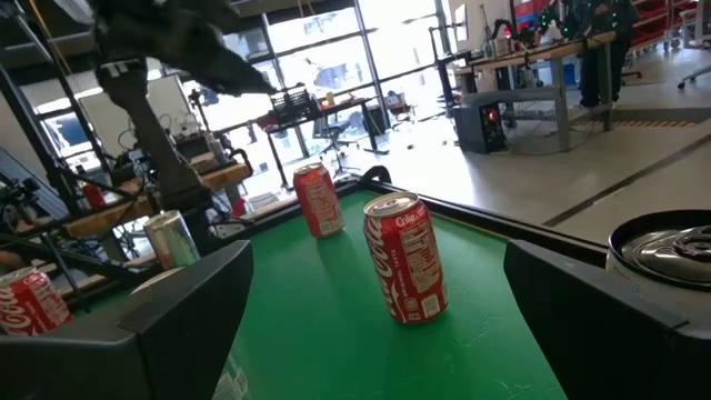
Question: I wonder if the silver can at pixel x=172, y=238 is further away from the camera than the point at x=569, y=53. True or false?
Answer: False

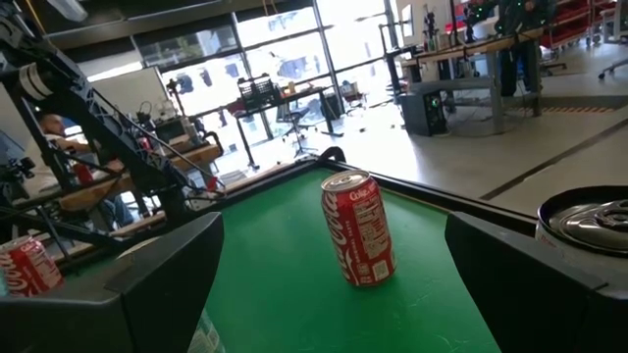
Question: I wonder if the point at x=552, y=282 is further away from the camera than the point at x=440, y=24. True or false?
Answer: False

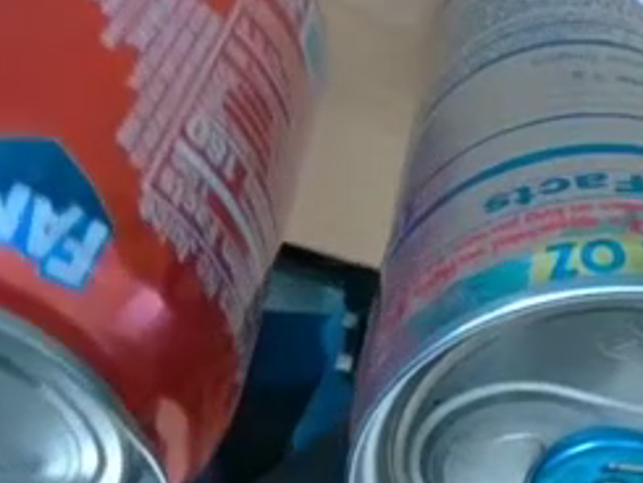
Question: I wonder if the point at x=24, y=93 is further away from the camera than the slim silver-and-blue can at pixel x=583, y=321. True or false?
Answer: True

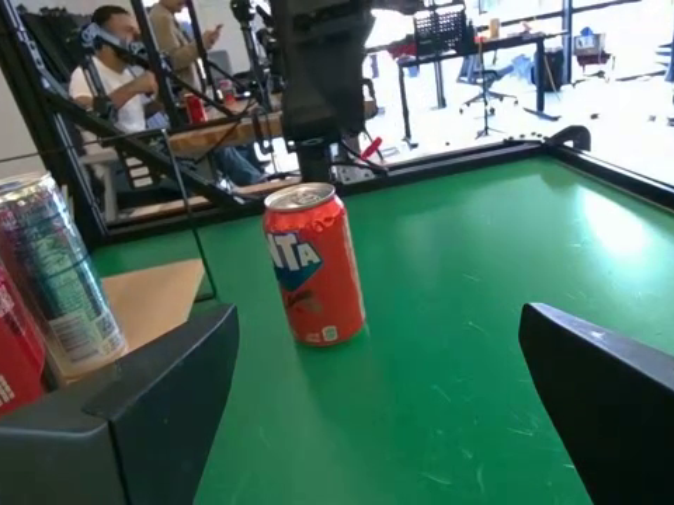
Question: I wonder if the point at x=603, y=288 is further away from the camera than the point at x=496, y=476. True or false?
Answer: True

